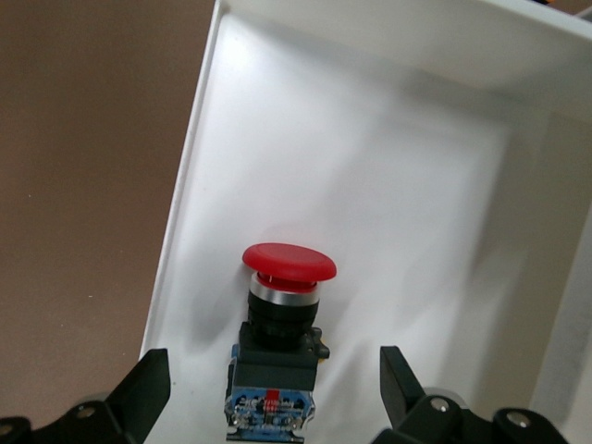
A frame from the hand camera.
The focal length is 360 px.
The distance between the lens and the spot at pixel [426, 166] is 17cm.
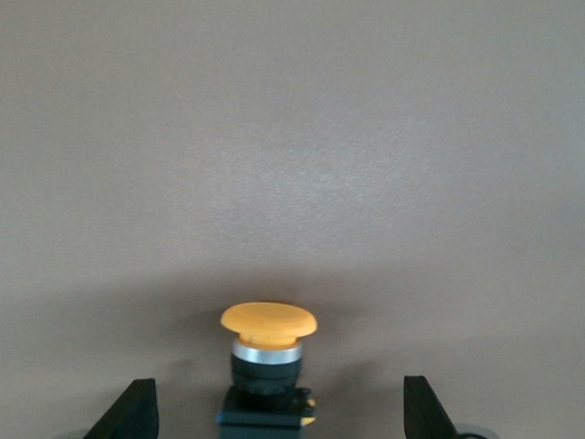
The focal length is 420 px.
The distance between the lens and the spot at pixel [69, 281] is 19cm.
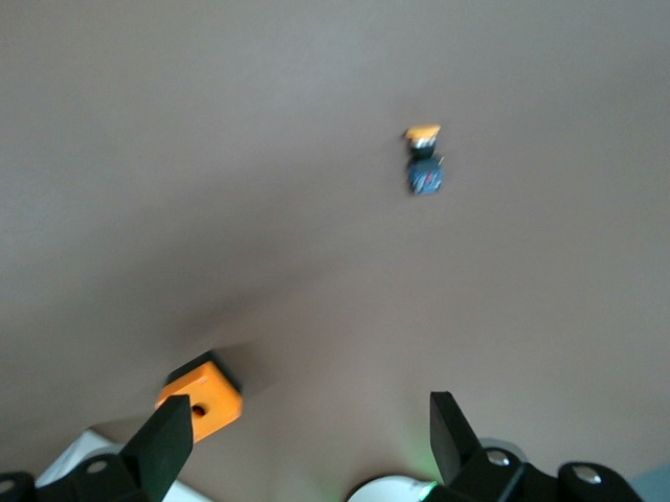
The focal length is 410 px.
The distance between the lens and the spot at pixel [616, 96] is 52cm.
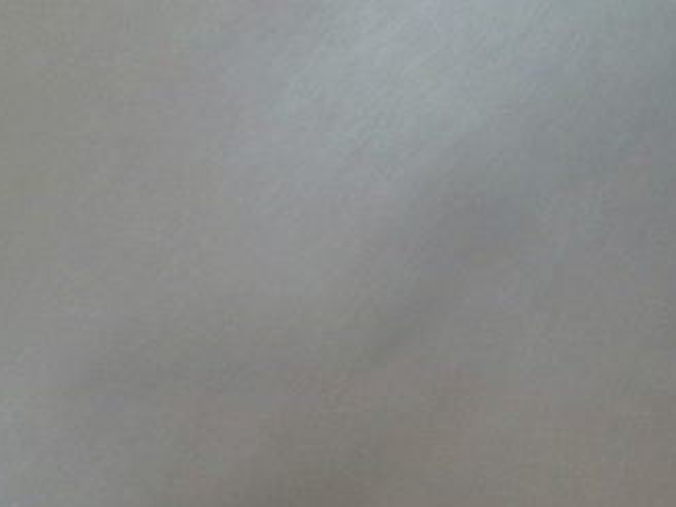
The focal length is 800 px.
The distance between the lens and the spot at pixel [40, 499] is 27cm.
